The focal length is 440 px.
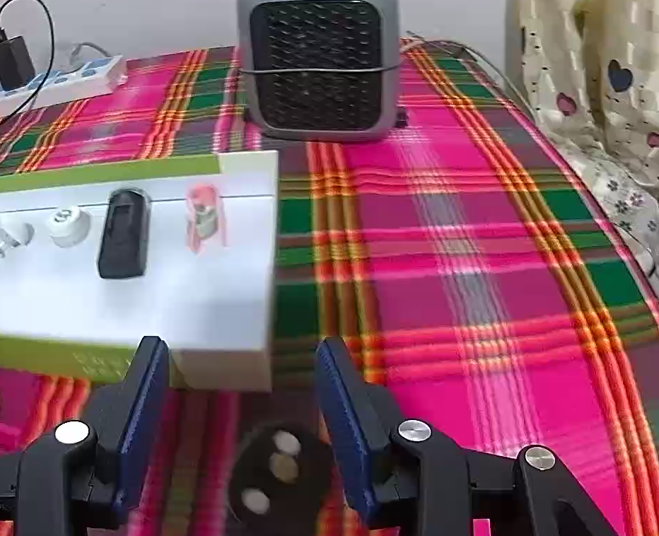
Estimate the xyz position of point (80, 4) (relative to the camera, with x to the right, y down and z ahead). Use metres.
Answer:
(-0.357, -0.401, 0.488)

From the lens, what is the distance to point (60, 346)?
0.526 ft

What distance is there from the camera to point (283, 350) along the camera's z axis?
0.21 meters

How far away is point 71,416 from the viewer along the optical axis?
0.17m

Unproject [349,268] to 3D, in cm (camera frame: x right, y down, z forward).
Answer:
(1.1, 0.0, 24.1)

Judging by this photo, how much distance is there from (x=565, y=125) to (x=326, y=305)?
63.6 cm

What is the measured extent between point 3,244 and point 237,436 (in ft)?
0.73

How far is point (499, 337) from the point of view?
0.21 m

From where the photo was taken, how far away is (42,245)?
0.820 feet

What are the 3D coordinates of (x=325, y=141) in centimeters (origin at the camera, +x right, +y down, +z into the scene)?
(-0.1, -9.8, 32.8)

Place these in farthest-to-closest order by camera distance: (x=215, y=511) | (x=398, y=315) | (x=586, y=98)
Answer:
(x=586, y=98)
(x=398, y=315)
(x=215, y=511)

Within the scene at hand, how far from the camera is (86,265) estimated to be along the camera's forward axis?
0.784 feet

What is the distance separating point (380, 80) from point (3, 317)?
29.5 cm

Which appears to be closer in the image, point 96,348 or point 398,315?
point 96,348

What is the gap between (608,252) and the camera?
0.820 ft

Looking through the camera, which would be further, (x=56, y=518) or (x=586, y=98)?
(x=586, y=98)

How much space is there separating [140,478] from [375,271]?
181mm

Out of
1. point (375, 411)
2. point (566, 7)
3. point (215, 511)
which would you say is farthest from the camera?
point (566, 7)

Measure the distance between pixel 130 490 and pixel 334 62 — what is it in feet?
0.93

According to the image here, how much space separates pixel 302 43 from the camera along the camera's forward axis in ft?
0.89

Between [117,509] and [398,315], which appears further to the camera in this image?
[398,315]

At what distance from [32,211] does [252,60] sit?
8.06 inches

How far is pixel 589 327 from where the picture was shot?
0.694 feet
